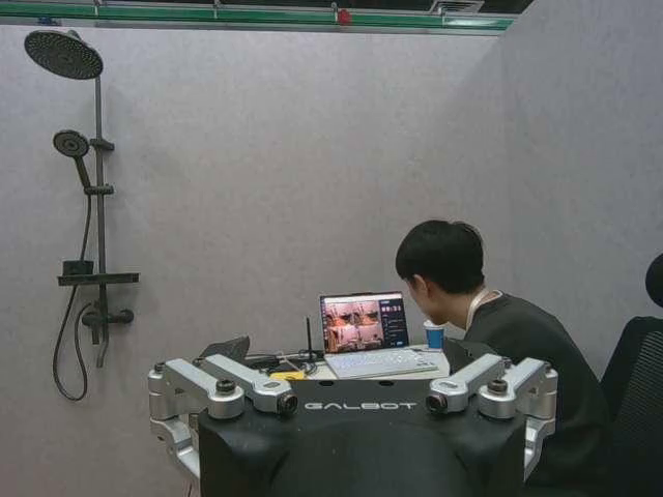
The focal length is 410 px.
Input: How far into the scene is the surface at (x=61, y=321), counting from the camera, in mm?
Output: Somewhere near 1665 mm.
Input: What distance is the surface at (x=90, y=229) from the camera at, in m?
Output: About 1.693 m.
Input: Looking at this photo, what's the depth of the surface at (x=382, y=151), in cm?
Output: 185.9 cm, roughly.
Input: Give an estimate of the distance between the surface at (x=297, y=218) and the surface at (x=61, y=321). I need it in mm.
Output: The distance is about 1073 mm.
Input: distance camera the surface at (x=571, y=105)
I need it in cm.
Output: Around 149.6 cm.
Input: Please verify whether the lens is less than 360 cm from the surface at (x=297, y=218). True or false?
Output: True.
